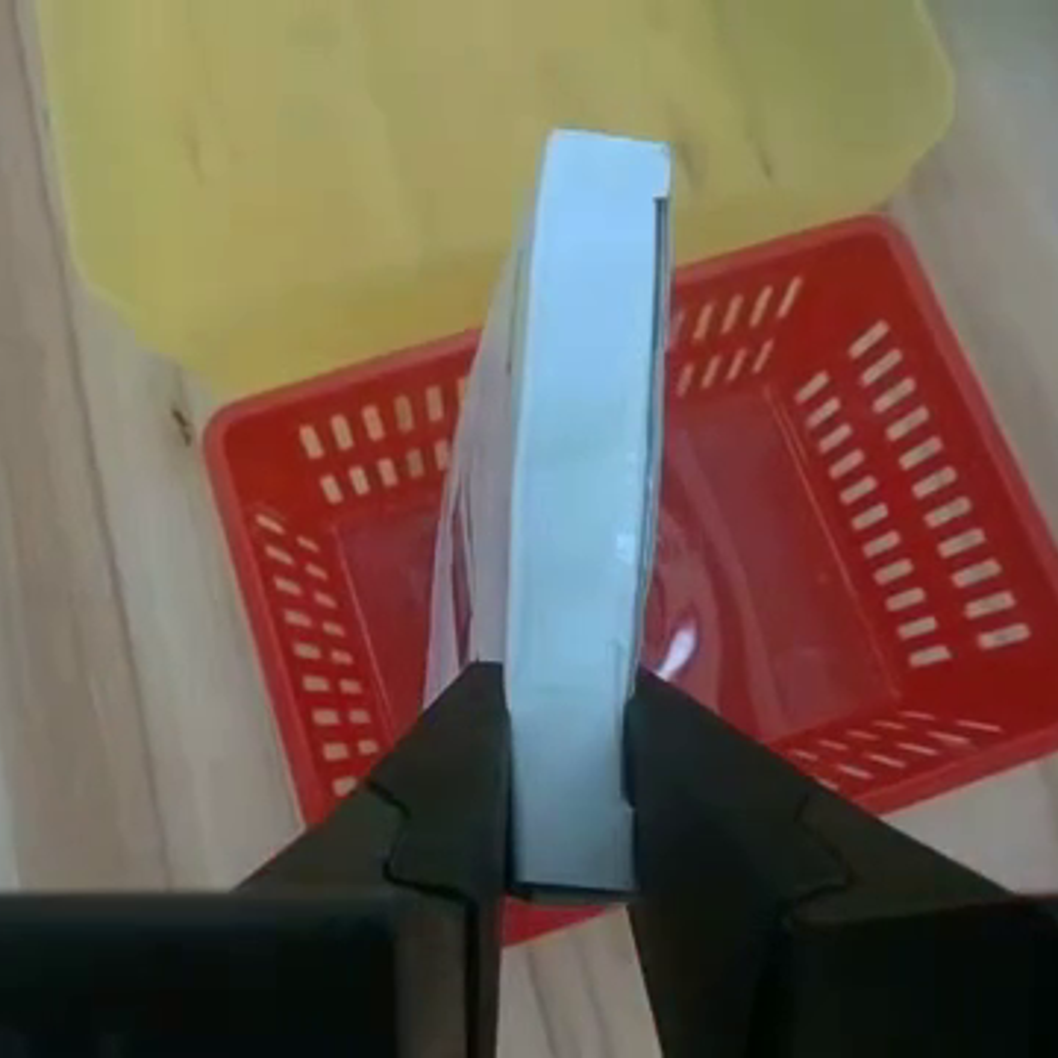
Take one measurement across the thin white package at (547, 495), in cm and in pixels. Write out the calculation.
Actual size ≈ 8.3 cm
Endpoints: (521, 882), (573, 134)
Apparent size = sqrt((573 - 521)^2 + (882 - 134)^2) = 750 px
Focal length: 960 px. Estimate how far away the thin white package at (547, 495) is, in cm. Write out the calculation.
Depth = focal length * actual size / apparent size = 960 * 8.3 / 750 = 10.6 cm
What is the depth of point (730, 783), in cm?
7.5
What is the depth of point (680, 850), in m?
0.08
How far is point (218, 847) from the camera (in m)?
0.23
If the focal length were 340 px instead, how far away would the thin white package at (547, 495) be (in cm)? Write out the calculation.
Depth = focal length * actual size / apparent size = 340 * 8.3 / 750 = 3.8 cm
